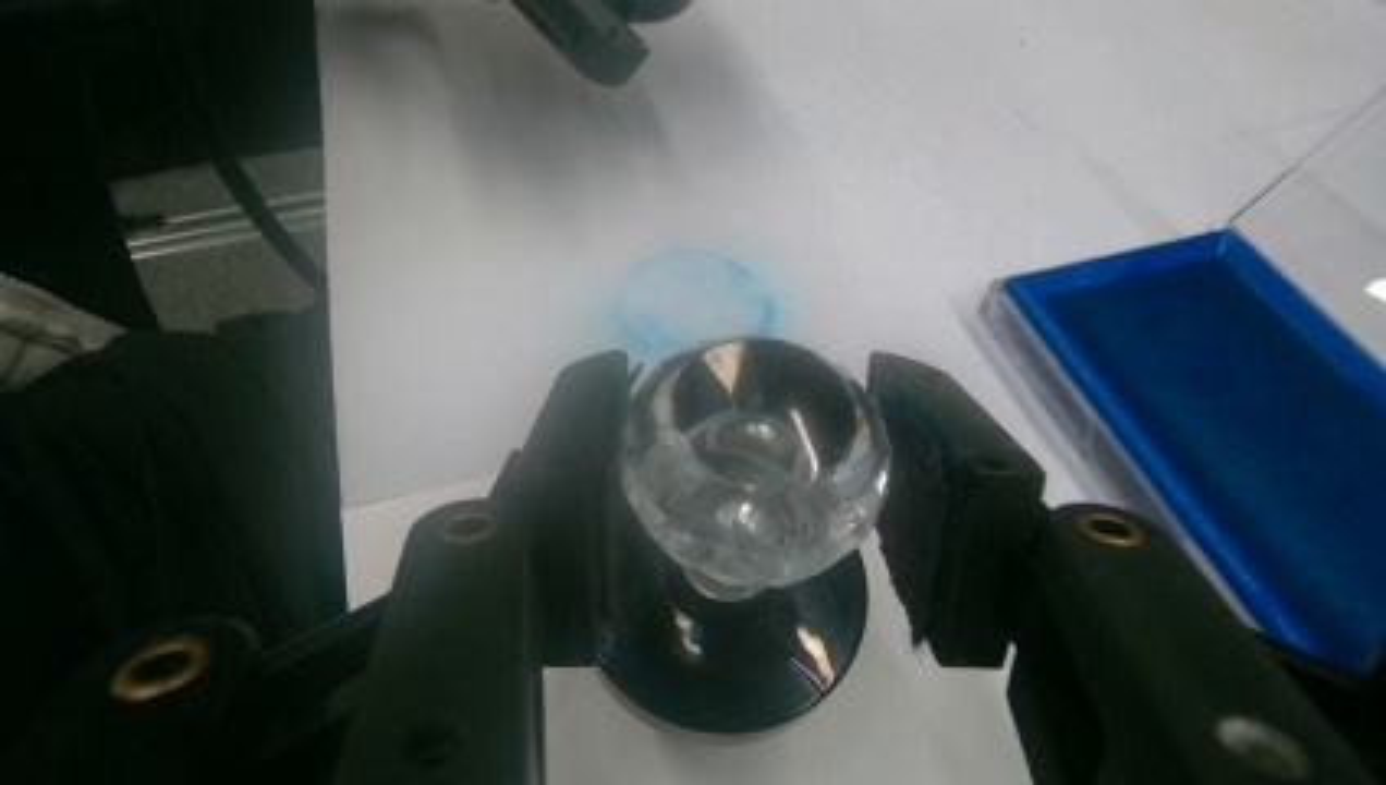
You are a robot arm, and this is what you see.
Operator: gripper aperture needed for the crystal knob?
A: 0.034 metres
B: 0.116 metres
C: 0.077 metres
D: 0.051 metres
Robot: A: 0.034 metres
